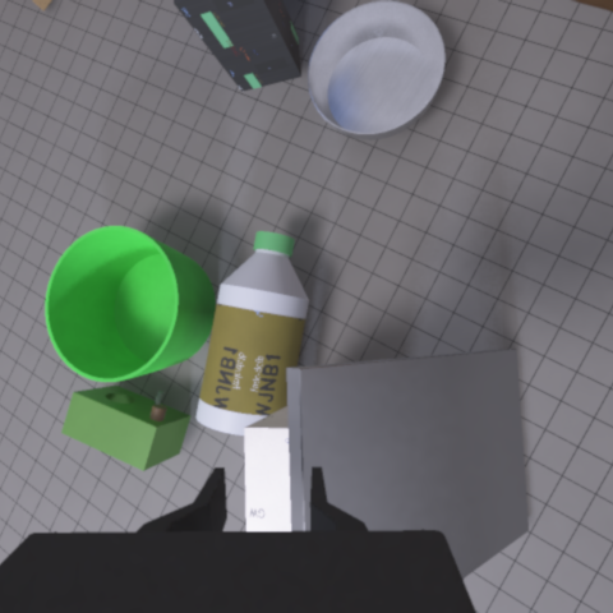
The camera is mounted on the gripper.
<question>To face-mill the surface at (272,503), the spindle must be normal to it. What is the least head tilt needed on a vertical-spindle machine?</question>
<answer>Around 0°.</answer>
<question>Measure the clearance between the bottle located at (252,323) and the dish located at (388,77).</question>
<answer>Around 3.6 inches.</answer>
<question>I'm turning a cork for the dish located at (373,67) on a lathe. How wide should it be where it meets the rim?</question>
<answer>Around 4.0 inches.</answer>
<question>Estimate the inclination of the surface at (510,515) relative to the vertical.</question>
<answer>Around 35°.</answer>
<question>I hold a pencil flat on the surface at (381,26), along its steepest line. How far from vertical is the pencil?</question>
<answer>Around 25°.</answer>
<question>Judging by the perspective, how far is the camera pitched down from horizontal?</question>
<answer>Around 73°.</answer>
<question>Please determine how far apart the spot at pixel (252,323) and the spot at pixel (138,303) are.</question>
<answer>Around 6.1 inches.</answer>
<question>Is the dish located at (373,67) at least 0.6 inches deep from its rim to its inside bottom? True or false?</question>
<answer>True.</answer>
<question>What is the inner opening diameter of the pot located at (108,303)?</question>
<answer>Around 4.5 inches.</answer>
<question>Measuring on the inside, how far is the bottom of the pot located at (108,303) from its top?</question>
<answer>Around 2.6 inches.</answer>
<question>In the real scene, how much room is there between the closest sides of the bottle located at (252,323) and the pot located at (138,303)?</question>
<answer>Around 0.7 inches.</answer>
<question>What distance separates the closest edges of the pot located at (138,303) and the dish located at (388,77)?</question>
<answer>Around 6.2 inches.</answer>
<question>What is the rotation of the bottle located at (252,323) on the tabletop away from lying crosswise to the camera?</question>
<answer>Around 79°.</answer>
